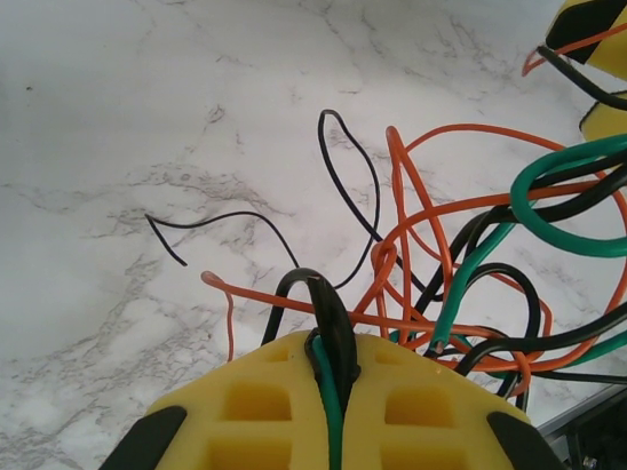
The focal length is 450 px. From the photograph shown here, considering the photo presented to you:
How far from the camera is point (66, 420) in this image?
22.2 cm

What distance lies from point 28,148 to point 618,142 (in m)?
0.247

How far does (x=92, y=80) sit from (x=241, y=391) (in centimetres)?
22.8

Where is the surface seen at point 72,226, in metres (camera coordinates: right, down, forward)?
(-0.122, -0.004, 0.231)

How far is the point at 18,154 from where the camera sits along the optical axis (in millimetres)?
222

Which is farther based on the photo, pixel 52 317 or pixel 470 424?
pixel 52 317

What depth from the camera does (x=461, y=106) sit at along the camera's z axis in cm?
38.2

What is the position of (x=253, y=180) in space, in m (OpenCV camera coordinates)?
(-0.037, -0.035, 0.281)

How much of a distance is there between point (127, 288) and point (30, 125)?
0.095 m

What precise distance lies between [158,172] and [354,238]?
0.445 feet

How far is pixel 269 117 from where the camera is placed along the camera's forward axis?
29.1 centimetres

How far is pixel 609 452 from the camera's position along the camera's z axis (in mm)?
419

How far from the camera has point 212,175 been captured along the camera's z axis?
269 millimetres

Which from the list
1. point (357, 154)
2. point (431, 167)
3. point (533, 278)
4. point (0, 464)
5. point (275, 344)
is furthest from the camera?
point (533, 278)

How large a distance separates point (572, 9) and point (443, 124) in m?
0.230

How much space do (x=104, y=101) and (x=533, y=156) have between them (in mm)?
378

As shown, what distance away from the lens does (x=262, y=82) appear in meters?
0.290

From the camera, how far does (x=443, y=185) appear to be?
36.1cm

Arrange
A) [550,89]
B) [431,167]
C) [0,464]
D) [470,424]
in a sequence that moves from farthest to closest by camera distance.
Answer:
[550,89] > [431,167] > [0,464] > [470,424]

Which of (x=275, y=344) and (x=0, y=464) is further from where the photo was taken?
(x=0, y=464)

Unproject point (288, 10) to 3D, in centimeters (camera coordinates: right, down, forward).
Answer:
(-1.7, -15.6, 30.6)

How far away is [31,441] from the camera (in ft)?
0.703

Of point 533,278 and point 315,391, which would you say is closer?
point 315,391
